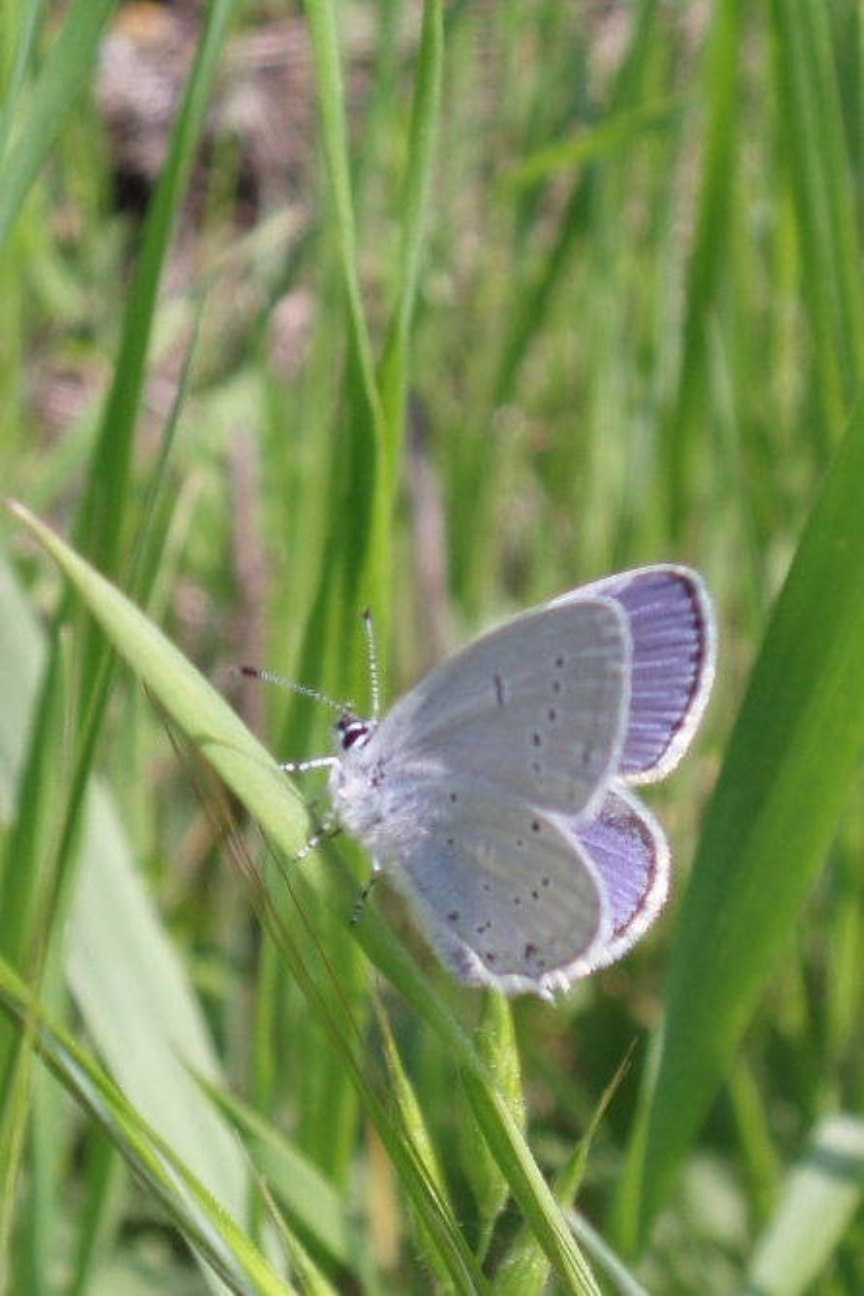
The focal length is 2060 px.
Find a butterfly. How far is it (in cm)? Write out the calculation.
Pixel: (535, 779)
Opposite edges: (434, 946), (671, 566)
Apparent size = √((671 - 434)² + (946 - 566)²) = 448 px
Actual size ≈ 1.9 cm
Depth = focal length × actual size / apparent size = 2060 × 1.9 / 448 = 8.7 cm
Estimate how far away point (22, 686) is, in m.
0.090
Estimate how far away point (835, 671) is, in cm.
7.3
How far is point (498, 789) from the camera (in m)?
0.089
